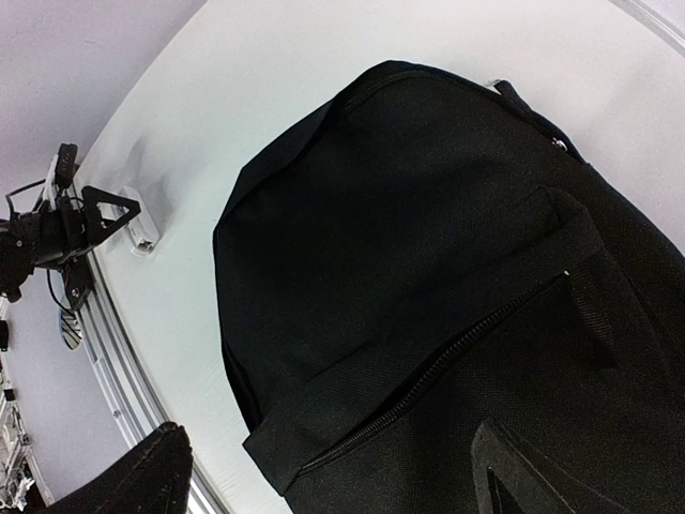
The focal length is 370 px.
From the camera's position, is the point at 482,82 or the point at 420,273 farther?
the point at 482,82

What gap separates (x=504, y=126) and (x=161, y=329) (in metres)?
0.419

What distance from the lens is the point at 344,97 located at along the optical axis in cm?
26.7

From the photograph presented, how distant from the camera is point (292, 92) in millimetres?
380

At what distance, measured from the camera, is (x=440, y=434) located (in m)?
0.131

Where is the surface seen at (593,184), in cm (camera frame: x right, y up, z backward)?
(13.0, 3.7, -15.2)

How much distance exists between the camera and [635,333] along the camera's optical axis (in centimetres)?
11.7

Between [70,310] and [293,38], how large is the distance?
20.72 inches

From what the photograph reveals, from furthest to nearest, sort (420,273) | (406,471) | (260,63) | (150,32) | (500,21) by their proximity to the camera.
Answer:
(150,32), (260,63), (500,21), (420,273), (406,471)

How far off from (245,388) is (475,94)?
274 millimetres

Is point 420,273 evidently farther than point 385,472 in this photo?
Yes

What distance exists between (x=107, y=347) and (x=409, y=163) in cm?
46.7

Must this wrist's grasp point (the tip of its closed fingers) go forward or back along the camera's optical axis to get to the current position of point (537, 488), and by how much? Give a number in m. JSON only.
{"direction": "back", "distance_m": 0.039}

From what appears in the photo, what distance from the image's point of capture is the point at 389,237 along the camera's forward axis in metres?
0.209

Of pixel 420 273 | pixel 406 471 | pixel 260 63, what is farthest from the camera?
pixel 260 63

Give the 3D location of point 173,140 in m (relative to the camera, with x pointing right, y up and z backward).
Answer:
(-0.218, 0.158, -0.450)

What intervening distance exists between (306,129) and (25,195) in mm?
644

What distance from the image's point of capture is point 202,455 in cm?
36.9

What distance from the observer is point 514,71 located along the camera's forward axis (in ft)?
0.944

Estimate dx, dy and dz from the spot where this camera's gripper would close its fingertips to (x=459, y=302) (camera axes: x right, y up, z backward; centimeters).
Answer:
(4.8, 3.3, -4.9)

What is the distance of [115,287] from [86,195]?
174 mm

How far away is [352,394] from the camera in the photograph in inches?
6.05

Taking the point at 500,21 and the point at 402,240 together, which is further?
the point at 500,21

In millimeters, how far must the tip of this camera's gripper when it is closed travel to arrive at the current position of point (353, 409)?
58

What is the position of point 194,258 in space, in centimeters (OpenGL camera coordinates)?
(-16.2, -0.1, -40.5)

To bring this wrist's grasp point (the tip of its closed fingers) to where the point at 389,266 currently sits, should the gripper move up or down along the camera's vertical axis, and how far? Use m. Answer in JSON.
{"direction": "up", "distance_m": 0.047}

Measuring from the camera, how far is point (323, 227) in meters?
0.249
